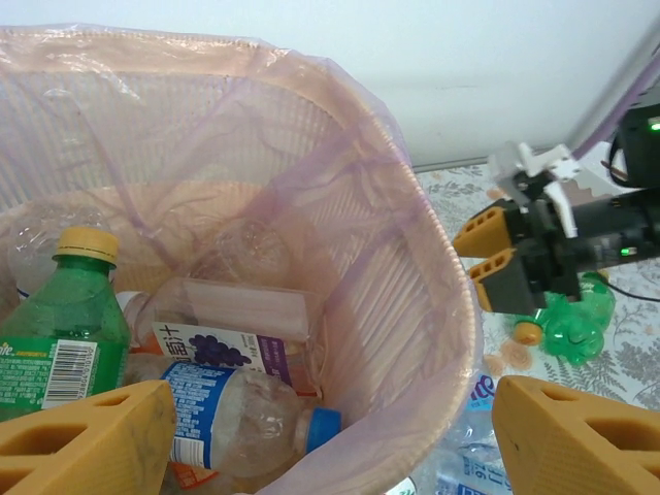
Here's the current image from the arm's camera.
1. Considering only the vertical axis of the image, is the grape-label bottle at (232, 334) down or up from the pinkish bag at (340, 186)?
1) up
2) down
2
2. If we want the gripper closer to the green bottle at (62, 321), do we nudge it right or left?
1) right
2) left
2
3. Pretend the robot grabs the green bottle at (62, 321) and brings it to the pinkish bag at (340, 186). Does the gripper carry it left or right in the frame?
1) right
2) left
1
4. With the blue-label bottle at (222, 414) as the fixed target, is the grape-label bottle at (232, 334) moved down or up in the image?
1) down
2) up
1
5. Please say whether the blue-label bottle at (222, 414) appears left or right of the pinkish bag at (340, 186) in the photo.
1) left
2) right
1
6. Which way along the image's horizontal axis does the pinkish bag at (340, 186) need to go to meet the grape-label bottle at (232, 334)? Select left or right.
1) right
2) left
2
